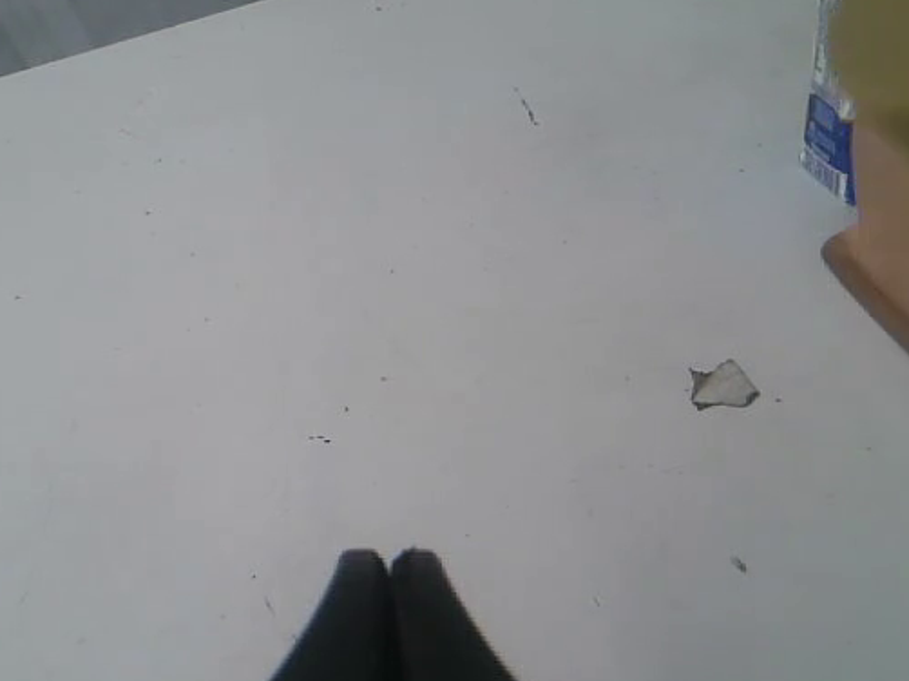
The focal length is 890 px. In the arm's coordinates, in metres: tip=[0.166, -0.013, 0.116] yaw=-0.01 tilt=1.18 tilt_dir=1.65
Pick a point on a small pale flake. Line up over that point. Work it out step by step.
Small pale flake: at (723, 384)
Where the gripper would land: below the image
Error right in the image ≈ 0.090 m
Error up in the image ≈ 0.147 m
Image right, in the arm's axes = (cos(yaw), sin(yaw)) = (cos(-0.01), sin(-0.01)) = (1.000, -0.010)
Image up, in the arm's axes = (-sin(yaw), cos(yaw)) = (0.010, 1.000)
Move = error right * image right + error up * image up = 0.090 * (1.000, -0.010) + 0.147 * (0.010, 1.000) = (0.091, 0.146) m
New position = tip + move = (0.166, -0.013) + (0.091, 0.146) = (0.257, 0.133) m
Distance to move = sqrt(0.091^2 + 0.146^2) = 0.172 m
Already lined up (within 0.02 m)? 0.172 >= 0.02, so no
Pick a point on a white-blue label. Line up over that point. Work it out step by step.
White-blue label: at (830, 136)
Where the gripper would land: below the image
Error right in the image ≈ 0.152 m
Error up in the image ≈ 0.241 m
Image right, in the arm's axes = (cos(yaw), sin(yaw)) = (cos(-0.01), sin(-0.01)) = (1.000, -0.010)
Image up, in the arm's axes = (-sin(yaw), cos(yaw)) = (0.010, 1.000)
Move = error right * image right + error up * image up = 0.152 * (1.000, -0.010) + 0.241 * (0.010, 1.000) = (0.154, 0.239) m
New position = tip + move = (0.166, -0.013) + (0.154, 0.239) = (0.320, 0.226) m
Distance to move = sqrt(0.154^2 + 0.239^2) = 0.284 m
Already lined up (within 0.02 m)? 0.284 >= 0.02, so no
